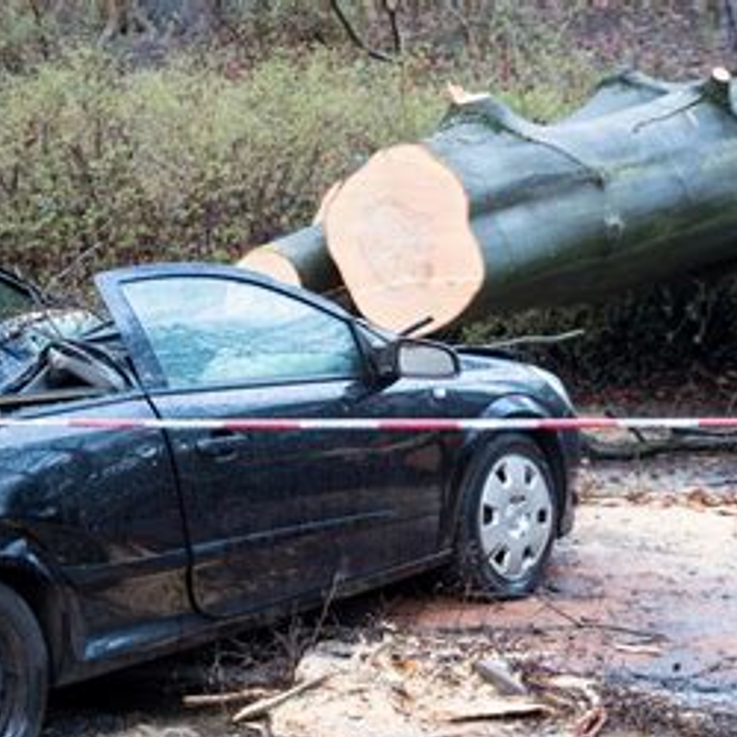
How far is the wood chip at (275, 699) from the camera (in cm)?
536.3
